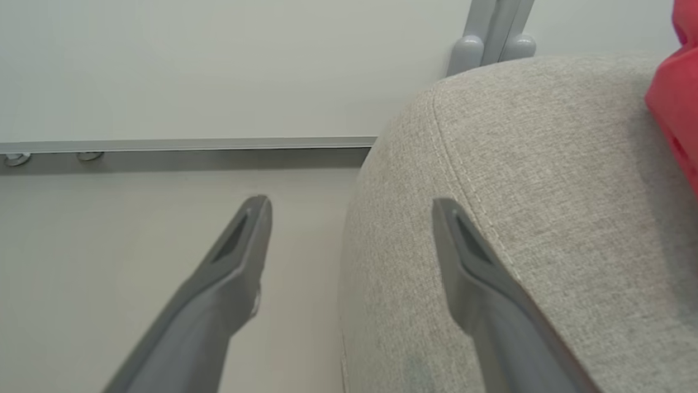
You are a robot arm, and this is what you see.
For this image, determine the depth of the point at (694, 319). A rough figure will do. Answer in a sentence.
The estimated depth of the point at (694, 319) from the camera is 5 in.

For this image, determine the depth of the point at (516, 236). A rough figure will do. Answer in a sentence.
The estimated depth of the point at (516, 236) from the camera is 6 in.

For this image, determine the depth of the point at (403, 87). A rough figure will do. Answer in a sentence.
The estimated depth of the point at (403, 87) from the camera is 21 in.

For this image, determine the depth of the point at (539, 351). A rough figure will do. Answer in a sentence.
The estimated depth of the point at (539, 351) from the camera is 3 in.

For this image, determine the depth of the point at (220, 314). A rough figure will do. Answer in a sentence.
The estimated depth of the point at (220, 314) from the camera is 3 in.

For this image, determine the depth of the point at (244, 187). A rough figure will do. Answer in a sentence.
The estimated depth of the point at (244, 187) from the camera is 24 in.

